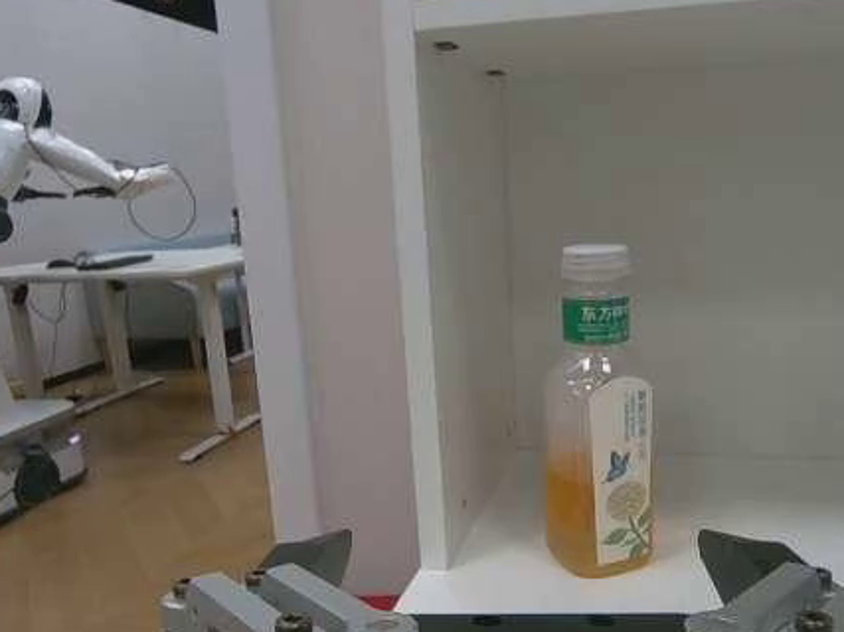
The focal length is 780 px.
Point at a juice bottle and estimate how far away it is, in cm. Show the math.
Pixel: (599, 413)
Endpoints: (598, 245), (598, 577)
Size in pixels = 577 - 245 = 332 px
Physical size ≈ 20.3 cm
Depth = focal length * physical size / size in pixels = 780 * 20.3 / 332 = 47.7 cm
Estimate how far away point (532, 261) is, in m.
0.682
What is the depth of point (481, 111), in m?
0.581
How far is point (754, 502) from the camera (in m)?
0.583
